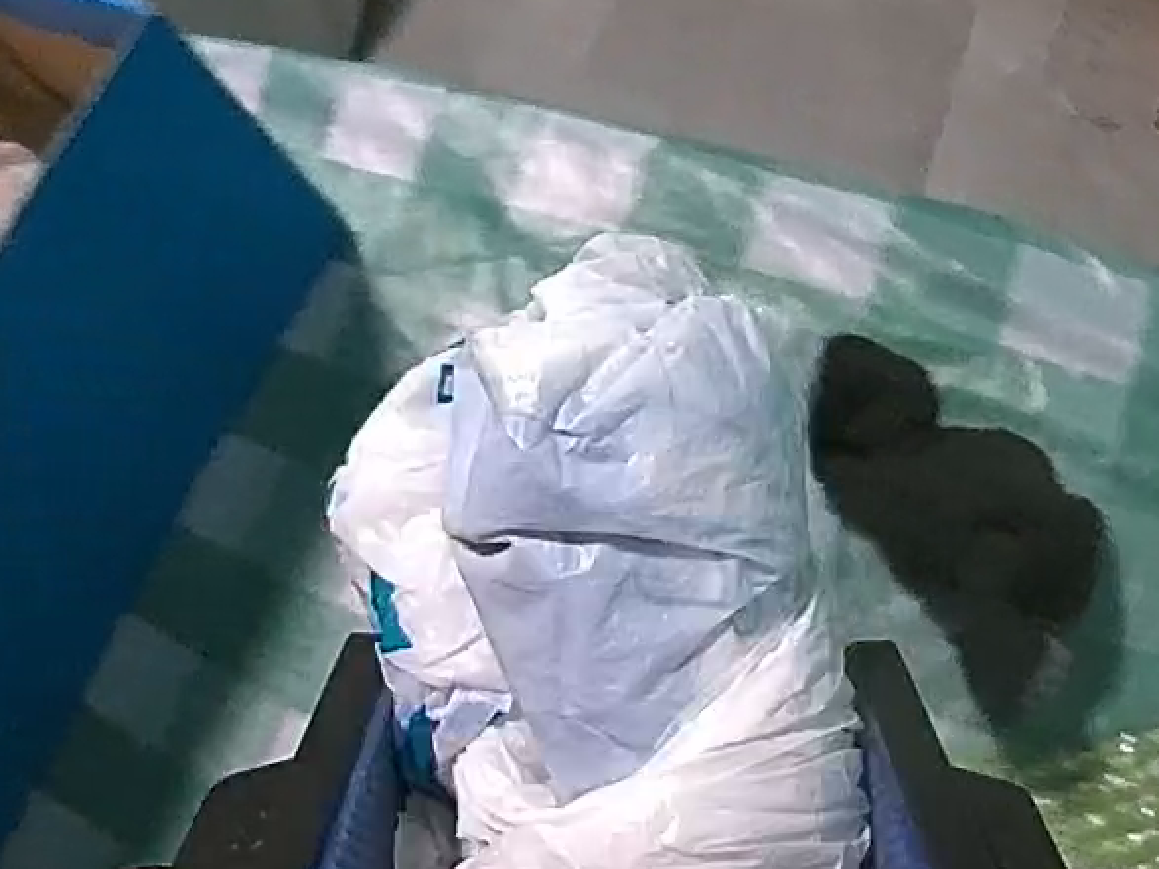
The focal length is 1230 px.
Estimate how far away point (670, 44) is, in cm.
122.8
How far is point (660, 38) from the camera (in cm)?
123.3
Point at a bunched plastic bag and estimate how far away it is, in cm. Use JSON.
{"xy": [650, 775], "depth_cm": 9.2}
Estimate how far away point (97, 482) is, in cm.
29.9
